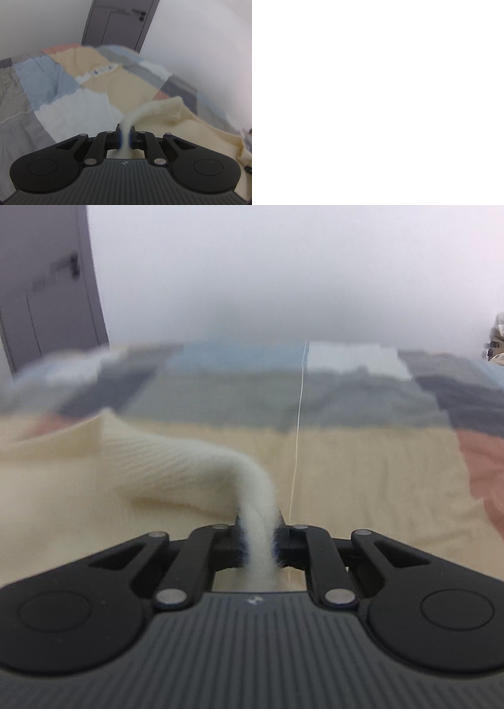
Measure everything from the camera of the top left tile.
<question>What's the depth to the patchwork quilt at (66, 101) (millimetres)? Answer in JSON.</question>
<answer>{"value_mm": 241}</answer>
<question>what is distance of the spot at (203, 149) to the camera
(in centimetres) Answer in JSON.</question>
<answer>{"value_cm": 6.3}</answer>
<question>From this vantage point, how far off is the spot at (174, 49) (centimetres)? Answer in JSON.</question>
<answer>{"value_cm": 103.4}</answer>
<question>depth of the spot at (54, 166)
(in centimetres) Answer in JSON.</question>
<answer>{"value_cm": 4.9}</answer>
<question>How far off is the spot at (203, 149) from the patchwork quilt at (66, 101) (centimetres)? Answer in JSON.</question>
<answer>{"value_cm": 26.0}</answer>
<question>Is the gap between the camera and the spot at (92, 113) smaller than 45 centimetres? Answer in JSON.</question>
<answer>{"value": true}</answer>
